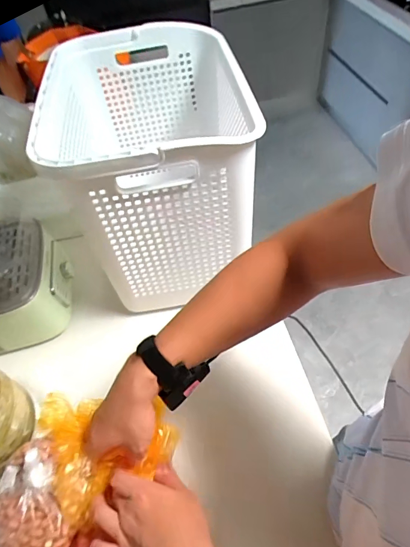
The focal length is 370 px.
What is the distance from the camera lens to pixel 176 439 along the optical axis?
47.2cm

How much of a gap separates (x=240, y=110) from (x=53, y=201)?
0.43m

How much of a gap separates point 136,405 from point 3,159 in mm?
640

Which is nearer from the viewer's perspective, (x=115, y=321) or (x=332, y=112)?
(x=115, y=321)

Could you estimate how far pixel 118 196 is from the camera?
1.584 ft

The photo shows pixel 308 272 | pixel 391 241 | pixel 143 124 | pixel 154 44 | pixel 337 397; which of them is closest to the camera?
pixel 391 241

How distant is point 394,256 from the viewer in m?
0.29

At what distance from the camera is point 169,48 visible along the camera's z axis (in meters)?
0.70

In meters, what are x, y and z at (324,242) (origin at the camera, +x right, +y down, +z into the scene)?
(0.115, -0.030, 0.359)

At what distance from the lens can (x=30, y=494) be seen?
444 millimetres

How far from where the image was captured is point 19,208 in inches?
29.10

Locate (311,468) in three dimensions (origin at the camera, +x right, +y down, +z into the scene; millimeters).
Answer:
(156, 286, 549)

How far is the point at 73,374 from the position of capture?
2.337ft

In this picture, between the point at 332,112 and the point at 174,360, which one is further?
the point at 332,112

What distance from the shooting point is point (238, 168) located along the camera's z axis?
479 millimetres

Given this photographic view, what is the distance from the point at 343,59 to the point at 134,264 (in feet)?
6.87

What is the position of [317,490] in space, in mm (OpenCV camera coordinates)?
(162, 311, 536)

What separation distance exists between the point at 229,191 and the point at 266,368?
0.28m

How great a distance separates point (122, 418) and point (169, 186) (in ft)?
0.93

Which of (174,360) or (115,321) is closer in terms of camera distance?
(174,360)

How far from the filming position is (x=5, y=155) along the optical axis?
78.3cm

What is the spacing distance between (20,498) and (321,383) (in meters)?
1.23

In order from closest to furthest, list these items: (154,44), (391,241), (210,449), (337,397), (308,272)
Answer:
(391,241) < (308,272) < (210,449) < (154,44) < (337,397)
